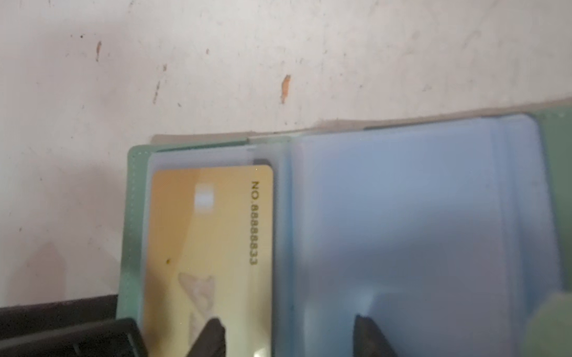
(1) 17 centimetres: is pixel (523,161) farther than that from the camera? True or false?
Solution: False
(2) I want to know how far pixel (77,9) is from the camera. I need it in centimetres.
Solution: About 19.7 centimetres from the camera.
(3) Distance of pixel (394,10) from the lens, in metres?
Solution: Approximately 0.105 metres.
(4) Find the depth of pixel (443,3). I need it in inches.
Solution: 3.9 inches.
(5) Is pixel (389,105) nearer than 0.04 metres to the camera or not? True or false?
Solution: False
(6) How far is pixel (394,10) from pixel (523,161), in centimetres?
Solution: roughly 5.5 centimetres
